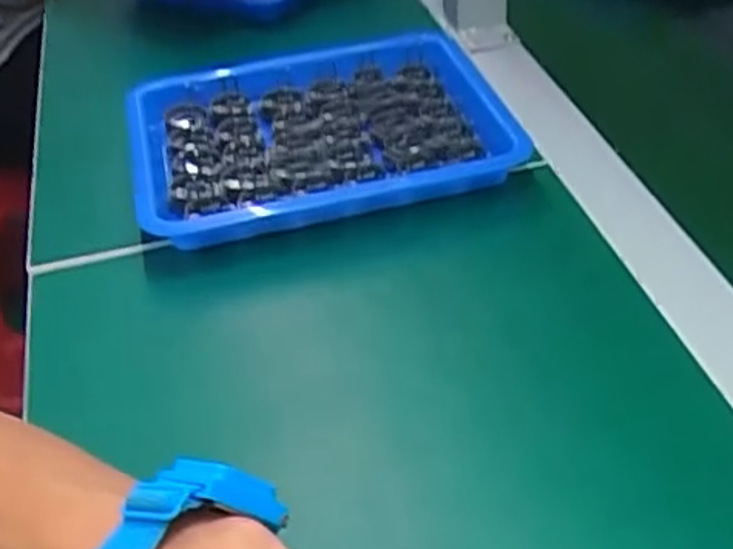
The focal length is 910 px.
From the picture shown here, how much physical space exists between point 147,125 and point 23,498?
344 mm

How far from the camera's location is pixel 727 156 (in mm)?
1162

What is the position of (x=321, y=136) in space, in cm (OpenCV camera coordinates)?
(-2.7, -8.3, 54.4)

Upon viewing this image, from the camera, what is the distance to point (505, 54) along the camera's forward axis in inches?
26.39

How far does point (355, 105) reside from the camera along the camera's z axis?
58.0cm

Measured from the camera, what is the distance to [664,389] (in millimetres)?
470

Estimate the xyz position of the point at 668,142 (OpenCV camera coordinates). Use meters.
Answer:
(0.378, -0.165, 1.136)

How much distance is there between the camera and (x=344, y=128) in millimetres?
563

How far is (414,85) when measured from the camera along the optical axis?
0.582 m

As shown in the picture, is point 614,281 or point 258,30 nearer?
point 614,281

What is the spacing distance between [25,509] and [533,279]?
0.928 feet

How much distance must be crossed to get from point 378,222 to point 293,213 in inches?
1.92

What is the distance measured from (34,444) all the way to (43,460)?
0.052 ft

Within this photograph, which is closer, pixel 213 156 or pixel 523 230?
pixel 523 230

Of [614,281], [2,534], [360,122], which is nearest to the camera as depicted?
[2,534]

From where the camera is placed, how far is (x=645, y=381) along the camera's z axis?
47.7 centimetres

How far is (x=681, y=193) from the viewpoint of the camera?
124.1 centimetres

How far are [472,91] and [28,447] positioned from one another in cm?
35.8

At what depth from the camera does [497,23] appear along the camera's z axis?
0.677 meters

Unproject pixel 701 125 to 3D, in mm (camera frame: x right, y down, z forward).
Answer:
(408, -181, 1107)

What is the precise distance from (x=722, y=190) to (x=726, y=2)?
441mm

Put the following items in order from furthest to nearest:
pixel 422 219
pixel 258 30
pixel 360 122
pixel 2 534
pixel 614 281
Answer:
pixel 258 30, pixel 360 122, pixel 422 219, pixel 614 281, pixel 2 534

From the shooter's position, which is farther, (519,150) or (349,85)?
(349,85)
